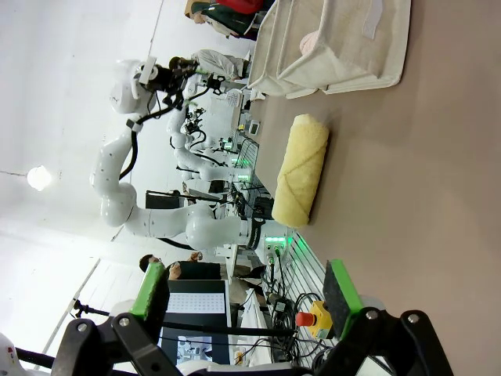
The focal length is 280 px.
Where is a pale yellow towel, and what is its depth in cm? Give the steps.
Position in the image: (301, 168)
Endpoints: (286, 226), (314, 118)
Span in the image = sqrt((314 - 286)^2 + (226 - 118)^2) = 112 px
Actual span ≈ 22.8 cm
Distance = focal length * actual span / span in the image = 280 * 22.8 / 112 = 57.0 cm
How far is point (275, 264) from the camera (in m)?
1.13
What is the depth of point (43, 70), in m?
3.40
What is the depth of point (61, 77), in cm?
353.7
